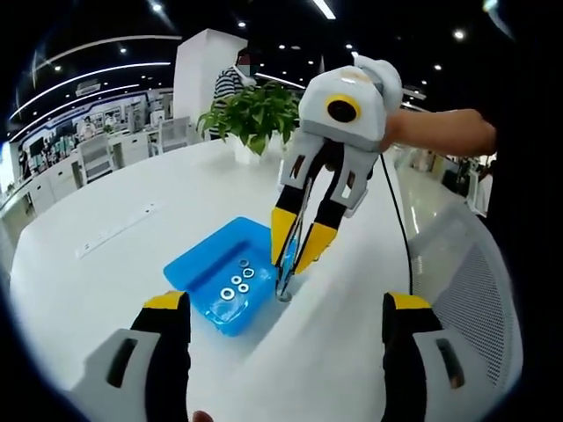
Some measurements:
depth to the spot at pixel x=172, y=302: 8.0 cm
the spot at pixel x=176, y=115 depth: 279.4 cm
the spot at pixel x=404, y=303 depth estimate: 7.7 cm
